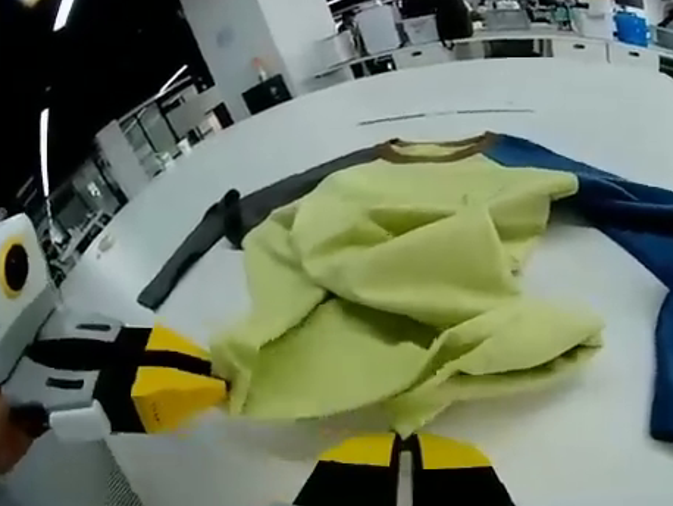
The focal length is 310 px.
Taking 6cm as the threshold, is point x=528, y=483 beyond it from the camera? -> yes
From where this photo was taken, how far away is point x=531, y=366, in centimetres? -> Roughly 10.2cm.
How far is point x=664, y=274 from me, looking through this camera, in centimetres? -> It's roughly 10.6cm from the lens.
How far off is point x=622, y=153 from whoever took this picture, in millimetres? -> I'd say 206mm.
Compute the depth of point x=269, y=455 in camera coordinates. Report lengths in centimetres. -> 13.7cm or so.
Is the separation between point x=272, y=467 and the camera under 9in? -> yes
